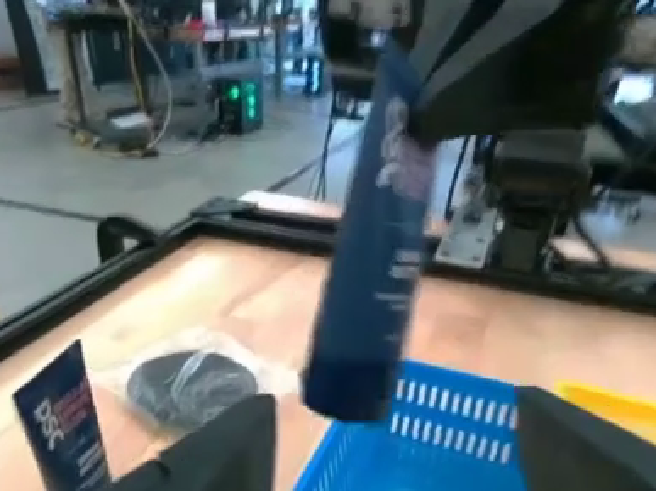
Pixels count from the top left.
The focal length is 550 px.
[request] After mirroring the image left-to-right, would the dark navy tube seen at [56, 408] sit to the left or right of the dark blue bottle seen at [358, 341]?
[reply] right
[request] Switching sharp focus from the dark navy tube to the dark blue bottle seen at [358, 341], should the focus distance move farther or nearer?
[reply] nearer
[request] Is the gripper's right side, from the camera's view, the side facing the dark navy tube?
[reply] no
